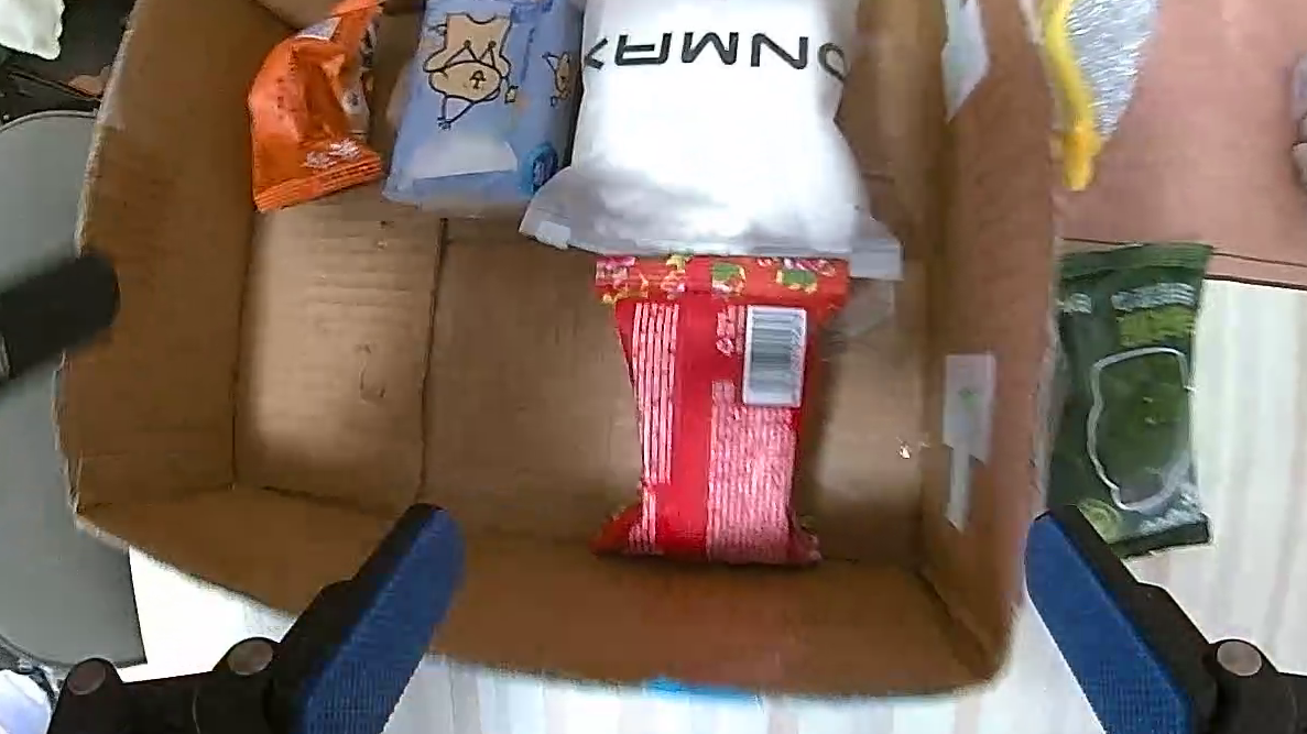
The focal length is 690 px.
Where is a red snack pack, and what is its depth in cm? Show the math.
Location: (718, 407)
Edges: (714, 562), (724, 257)
Size in pixels = sqrt((724 - 714)**2 + (562 - 257)**2) = 305 px
Physical size ~ 10.1 cm
Depth = focal length * physical size / size in pixels = 690 * 10.1 / 305 = 22.8 cm
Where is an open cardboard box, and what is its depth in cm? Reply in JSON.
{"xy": [990, 231], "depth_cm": 18.8}
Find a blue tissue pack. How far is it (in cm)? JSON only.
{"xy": [476, 94], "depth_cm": 24.3}
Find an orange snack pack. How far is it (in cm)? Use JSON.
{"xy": [311, 121], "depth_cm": 23.9}
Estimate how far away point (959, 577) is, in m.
0.185
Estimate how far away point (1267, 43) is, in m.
0.257
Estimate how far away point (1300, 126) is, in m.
0.250
